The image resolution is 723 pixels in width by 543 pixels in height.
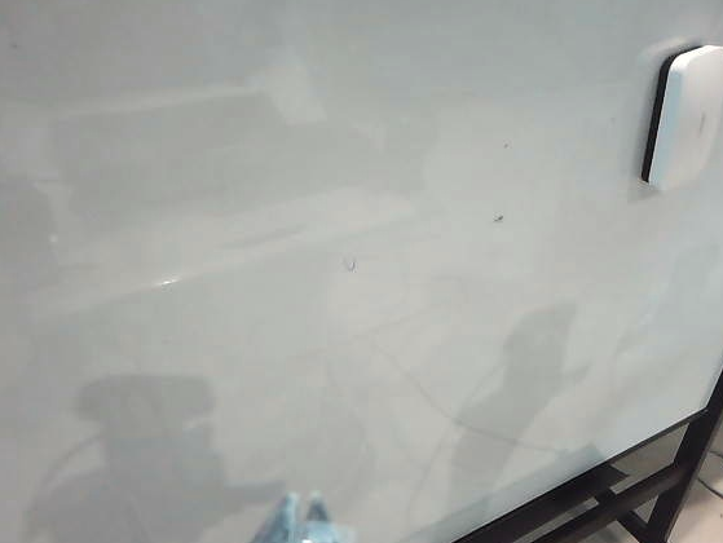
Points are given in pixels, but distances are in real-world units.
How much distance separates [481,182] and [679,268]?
35.3cm

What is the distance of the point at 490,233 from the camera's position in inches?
20.85

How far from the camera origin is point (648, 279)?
0.683 m

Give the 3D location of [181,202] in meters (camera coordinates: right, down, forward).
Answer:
(-0.117, -0.045, 0.383)

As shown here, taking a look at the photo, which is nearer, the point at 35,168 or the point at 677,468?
the point at 35,168

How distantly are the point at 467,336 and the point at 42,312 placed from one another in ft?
1.216

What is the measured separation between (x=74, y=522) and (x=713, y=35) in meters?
0.698

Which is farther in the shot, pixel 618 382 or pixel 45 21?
pixel 618 382

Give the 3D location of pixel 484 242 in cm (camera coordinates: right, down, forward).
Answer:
(11.1, -2.6, 53.1)

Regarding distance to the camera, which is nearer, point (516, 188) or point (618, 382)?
point (516, 188)

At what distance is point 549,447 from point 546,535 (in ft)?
0.462

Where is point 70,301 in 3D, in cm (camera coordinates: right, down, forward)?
(-18.6, 2.0, 37.6)

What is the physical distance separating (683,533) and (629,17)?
3.729 feet

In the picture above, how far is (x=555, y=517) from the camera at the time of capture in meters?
0.780

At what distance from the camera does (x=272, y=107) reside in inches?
15.14

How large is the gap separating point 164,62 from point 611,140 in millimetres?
403

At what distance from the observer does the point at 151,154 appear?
36.1cm

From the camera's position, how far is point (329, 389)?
51.8 cm

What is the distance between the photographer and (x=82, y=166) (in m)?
0.345

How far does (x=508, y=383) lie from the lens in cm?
64.3

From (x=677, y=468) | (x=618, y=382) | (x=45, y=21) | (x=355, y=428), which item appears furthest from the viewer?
(x=677, y=468)

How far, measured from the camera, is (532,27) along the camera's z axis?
0.455m

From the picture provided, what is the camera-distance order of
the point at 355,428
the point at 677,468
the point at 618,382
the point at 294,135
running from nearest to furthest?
the point at 294,135 < the point at 355,428 < the point at 618,382 < the point at 677,468
